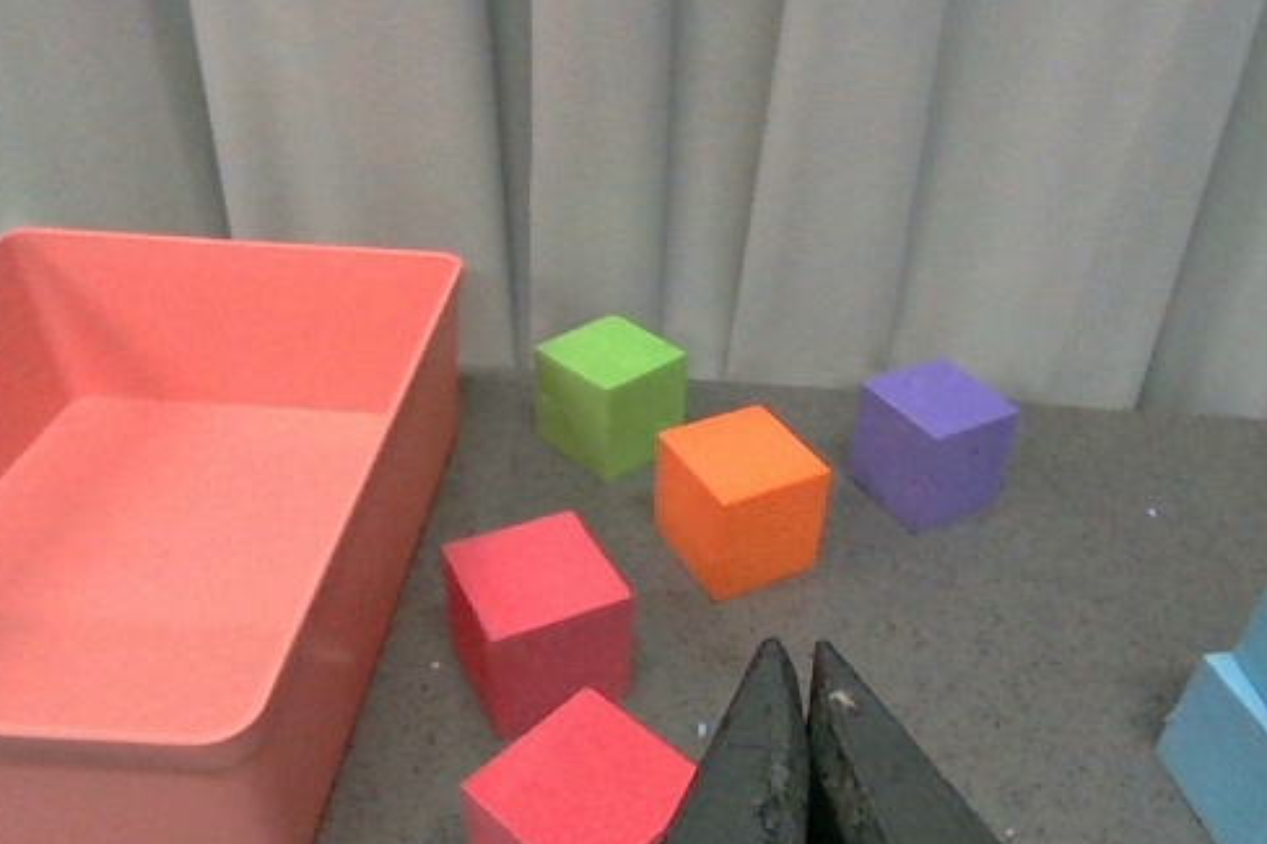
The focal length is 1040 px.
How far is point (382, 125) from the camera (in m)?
0.580
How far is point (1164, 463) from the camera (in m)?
0.630
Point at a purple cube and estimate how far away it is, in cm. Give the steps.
Position in the image: (933, 434)
Edges: (860, 398), (995, 491)
Size in the image = √((995 − 860)² + (491 − 398)²) = 164 px
Real size ≈ 9.0 cm
Distance from the camera = focal length × real size / size in the image = 1040 × 9.0 / 164 = 57.1 cm
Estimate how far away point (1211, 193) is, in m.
0.615
